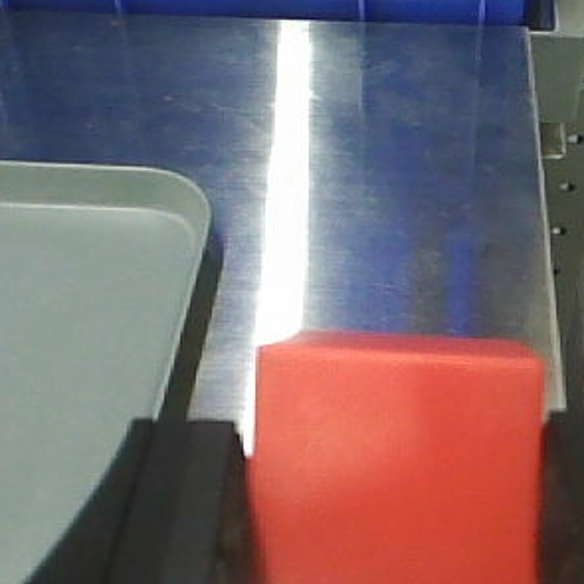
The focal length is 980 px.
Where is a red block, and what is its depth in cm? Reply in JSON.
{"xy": [396, 442], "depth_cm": 10.9}
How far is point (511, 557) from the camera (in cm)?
10.8
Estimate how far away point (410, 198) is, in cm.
43.7
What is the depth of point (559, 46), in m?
0.550
